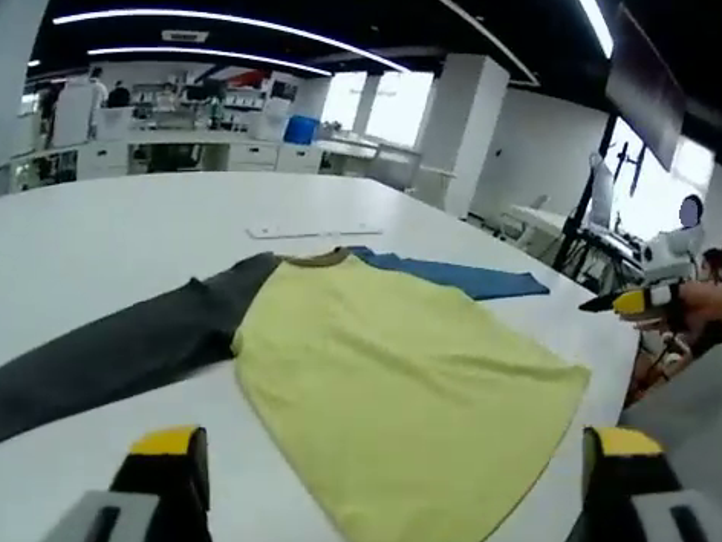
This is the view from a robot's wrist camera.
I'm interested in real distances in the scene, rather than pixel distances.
**Question:** I'm wondering how far point (x=461, y=104) is from point (x=604, y=236).
**Answer:** ~4.04 m

**Question:** What's the extra depth of point (x=604, y=236) beyond point (x=653, y=288)?
**Answer:** ~0.51 m

**Question:** What depth would a depth sensor at the camera report for point (x=237, y=158)?
**Answer:** ~2.23 m

**Question:** Depth to point (x=309, y=163), please.
**Answer:** ~2.60 m

**Question:** Which one's further back, point (x=352, y=369) or point (x=461, y=104)?
**Answer:** Point (x=461, y=104)

**Question:** Based on this photo, what's the distance between point (x=309, y=163) and point (x=653, y=288)?
**Answer:** ~2.63 m

**Question:** From where this photo was taken, how far away is point (x=195, y=152)?
**Answer:** ~2.87 m

**Question:** I'd like to know the distance between point (x=195, y=152) and point (x=237, y=158).
**Answer:** ~1.09 m

